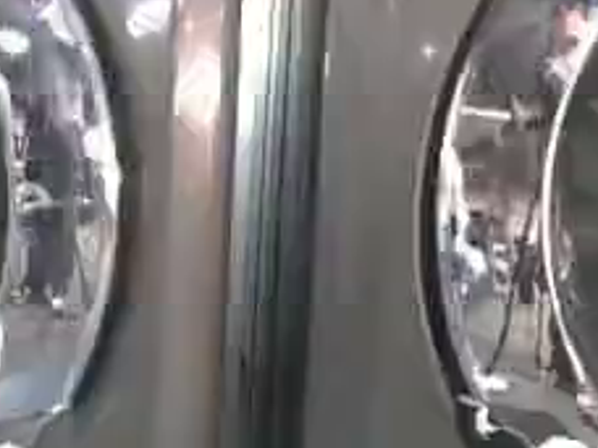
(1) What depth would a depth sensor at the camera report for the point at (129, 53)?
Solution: 22 in
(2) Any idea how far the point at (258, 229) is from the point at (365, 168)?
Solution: 4 in
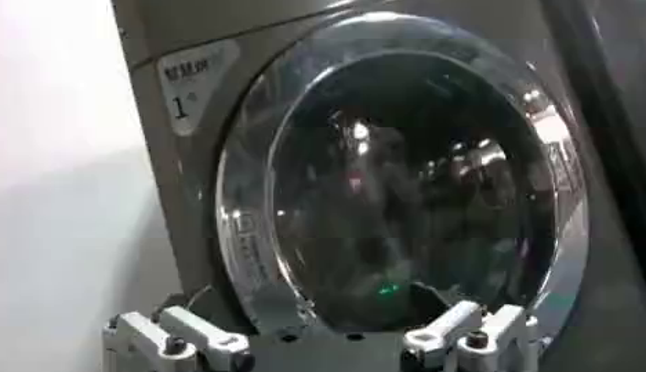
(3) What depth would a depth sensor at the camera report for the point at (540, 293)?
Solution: 27 in
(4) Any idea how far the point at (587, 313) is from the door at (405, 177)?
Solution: 14 in
